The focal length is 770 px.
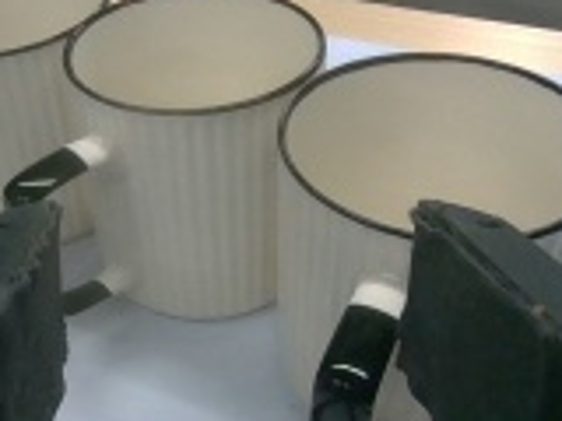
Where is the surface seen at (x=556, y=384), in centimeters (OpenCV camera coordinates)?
(2.4, 1.6, 7.3)

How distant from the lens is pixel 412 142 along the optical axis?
255mm

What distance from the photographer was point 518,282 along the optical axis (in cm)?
8.3

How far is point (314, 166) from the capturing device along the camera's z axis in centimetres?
23.7

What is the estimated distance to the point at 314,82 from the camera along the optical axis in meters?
0.23

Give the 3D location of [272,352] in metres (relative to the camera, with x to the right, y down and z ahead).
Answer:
(-0.004, 0.051, 0.275)

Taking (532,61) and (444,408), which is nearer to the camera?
(444,408)

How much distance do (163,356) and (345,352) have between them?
116mm

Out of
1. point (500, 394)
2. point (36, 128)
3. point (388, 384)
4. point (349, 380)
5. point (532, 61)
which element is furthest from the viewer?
point (532, 61)

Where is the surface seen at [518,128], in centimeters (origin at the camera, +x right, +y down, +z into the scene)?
(7.0, -2.5, 24.1)

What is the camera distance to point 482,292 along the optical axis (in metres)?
0.09

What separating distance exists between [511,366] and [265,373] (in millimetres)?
197

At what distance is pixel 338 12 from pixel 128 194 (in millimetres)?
327

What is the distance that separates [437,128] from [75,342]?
147mm

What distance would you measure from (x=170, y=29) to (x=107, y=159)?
7.5 centimetres

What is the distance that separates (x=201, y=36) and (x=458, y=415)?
22.3cm

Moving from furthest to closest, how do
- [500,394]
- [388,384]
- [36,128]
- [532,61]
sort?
[532,61], [36,128], [388,384], [500,394]

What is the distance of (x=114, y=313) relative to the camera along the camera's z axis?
0.943ft

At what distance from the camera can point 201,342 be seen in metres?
0.28

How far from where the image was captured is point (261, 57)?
0.934 feet

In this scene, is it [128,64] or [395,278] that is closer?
[395,278]

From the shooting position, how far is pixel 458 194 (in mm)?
259

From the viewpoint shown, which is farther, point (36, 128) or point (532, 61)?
point (532, 61)
